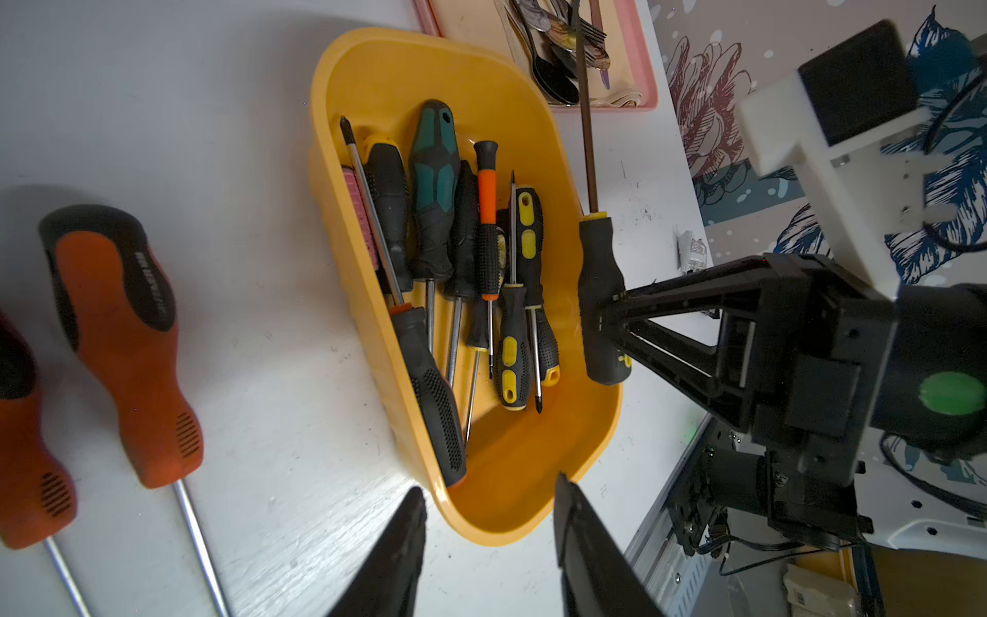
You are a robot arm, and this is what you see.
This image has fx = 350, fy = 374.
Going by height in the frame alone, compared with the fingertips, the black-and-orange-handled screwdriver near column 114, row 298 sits higher.
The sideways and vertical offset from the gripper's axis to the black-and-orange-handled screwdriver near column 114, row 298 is 13.1 cm left and 3.5 cm up.
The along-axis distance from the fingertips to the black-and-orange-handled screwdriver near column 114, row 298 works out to 4.6 cm.
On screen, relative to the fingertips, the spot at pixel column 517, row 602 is lower.
